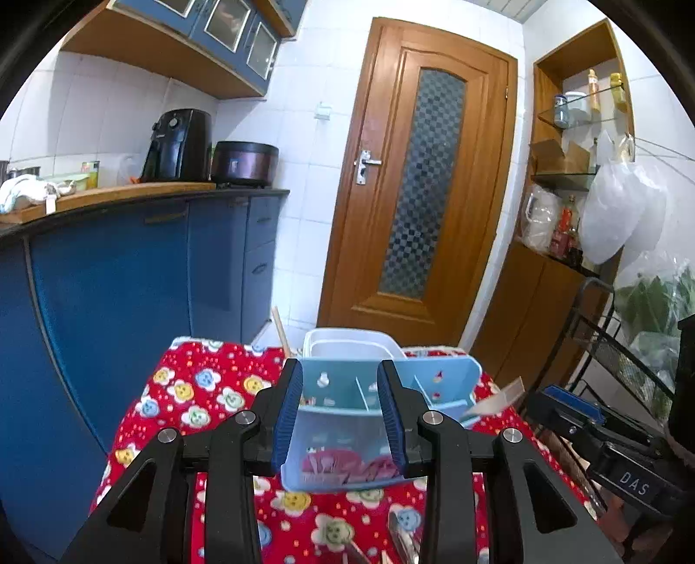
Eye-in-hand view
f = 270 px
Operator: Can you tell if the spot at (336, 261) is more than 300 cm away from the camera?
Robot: no
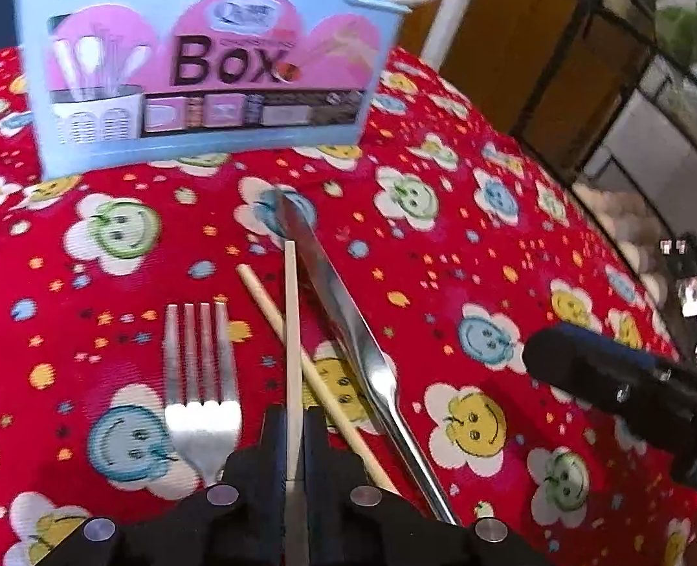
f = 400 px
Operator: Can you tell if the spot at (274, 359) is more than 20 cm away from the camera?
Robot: no
